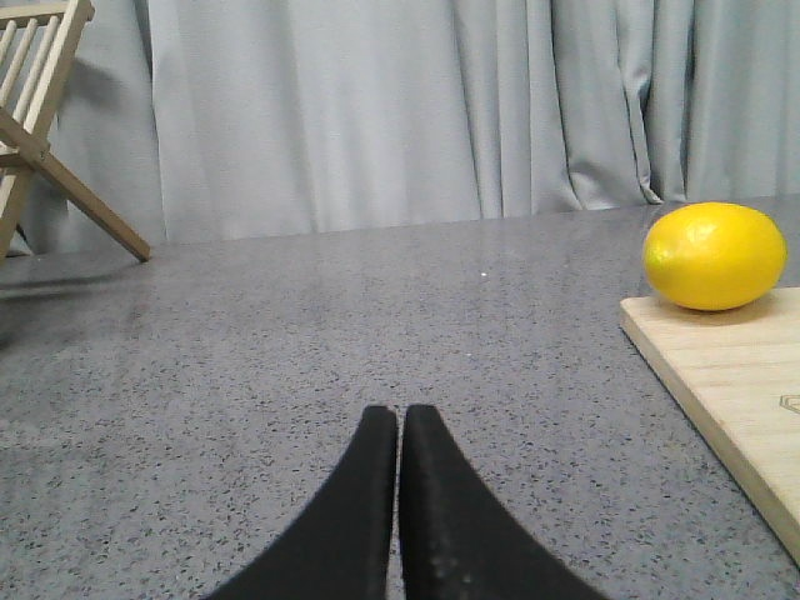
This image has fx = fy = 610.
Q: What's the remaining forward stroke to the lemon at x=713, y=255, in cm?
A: 22.0
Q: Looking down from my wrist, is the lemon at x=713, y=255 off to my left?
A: No
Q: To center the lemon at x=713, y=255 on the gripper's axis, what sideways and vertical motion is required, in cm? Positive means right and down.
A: 17.3, 3.7
